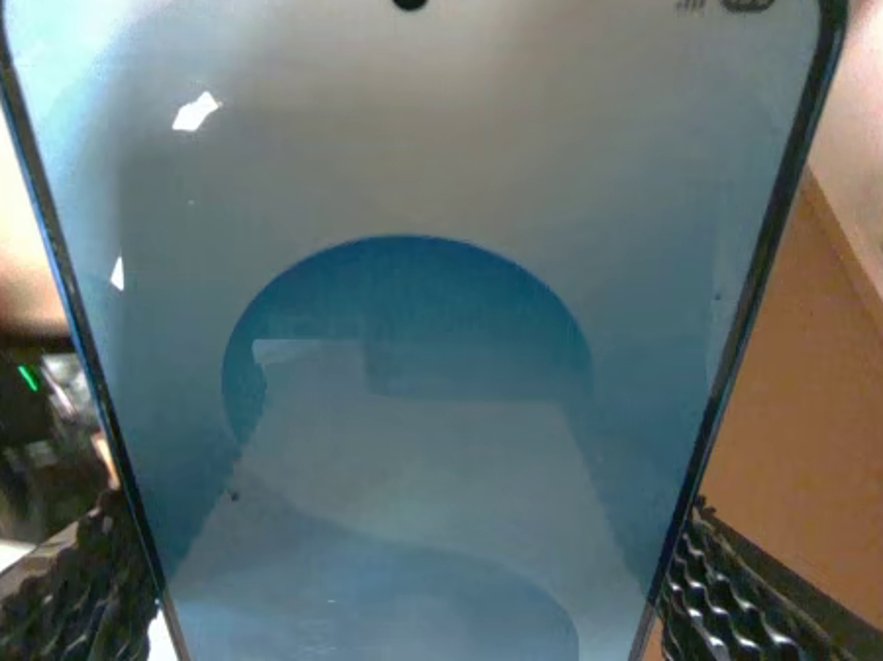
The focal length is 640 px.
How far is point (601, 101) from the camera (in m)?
0.058
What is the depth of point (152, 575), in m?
0.090
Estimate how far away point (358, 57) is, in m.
0.057
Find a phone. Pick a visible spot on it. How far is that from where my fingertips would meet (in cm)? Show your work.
Where the fingertips would meet: pixel (417, 534), depth ≈ 9.5 cm
Phone: pixel (415, 173), depth ≈ 6.2 cm
Forward = object depth − fingertip depth = 6.2 − 9.5 = -3.3 cm
Right of the fingertips ≈ 0.0 cm
Down from the fingertips ≈ -4.7 cm
Total distance = √(forward² + right² + down²) = √((-3.3)² + 0.0² + (-4.7)²) = 5.7 cm
